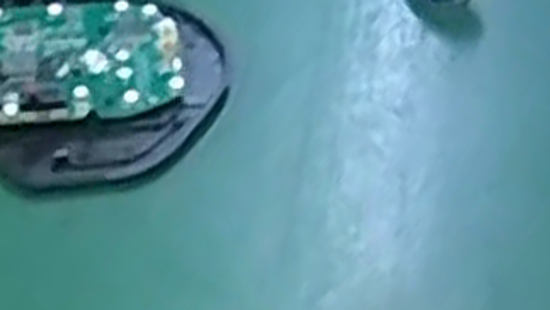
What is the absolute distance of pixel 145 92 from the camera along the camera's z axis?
36.1 centimetres

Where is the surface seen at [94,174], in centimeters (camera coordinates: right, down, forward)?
(-4.8, 0.5, 34.6)

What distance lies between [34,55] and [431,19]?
4.80 inches

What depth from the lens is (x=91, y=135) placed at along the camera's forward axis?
35.2 centimetres

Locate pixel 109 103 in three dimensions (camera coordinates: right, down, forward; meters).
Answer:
(-0.045, -0.014, 0.358)

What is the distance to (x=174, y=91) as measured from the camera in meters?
0.36

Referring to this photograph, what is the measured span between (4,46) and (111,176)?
54 mm

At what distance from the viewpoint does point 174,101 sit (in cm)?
36.1

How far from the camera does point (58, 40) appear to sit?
1.224 feet

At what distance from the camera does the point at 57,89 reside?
0.36 metres

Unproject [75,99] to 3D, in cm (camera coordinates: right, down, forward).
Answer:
(-5.4, -1.5, 35.6)

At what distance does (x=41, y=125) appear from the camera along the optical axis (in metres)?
0.35

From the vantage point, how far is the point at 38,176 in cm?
34.3

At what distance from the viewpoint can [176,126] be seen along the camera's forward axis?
359 mm
